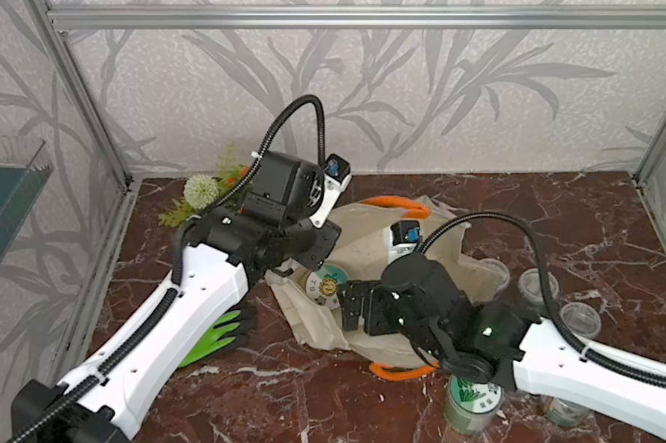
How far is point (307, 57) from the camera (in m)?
1.049
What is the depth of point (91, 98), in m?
1.083
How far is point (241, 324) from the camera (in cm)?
97.4
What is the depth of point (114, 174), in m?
1.223
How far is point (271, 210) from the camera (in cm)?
60.0
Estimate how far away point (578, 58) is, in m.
1.061
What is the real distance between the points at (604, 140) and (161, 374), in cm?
107.4
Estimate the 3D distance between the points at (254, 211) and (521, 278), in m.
0.570
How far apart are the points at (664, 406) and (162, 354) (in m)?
0.426
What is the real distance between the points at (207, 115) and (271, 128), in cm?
58.8
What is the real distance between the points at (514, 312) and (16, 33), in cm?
90.6
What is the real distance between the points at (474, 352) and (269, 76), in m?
0.734
